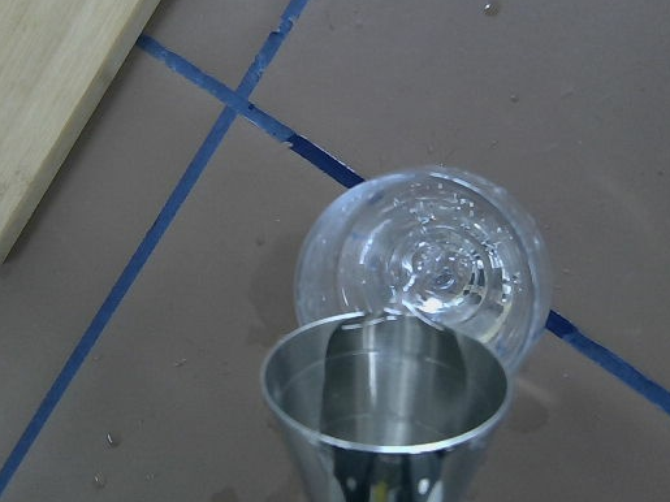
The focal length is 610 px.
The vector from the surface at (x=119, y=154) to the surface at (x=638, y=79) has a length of 0.316 m.
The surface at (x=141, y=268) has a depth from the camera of 0.398 m.
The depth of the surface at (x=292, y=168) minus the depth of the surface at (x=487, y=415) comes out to 0.182 m.
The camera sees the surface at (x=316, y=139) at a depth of 0.367 m.
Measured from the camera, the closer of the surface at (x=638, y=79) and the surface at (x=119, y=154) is the surface at (x=638, y=79).
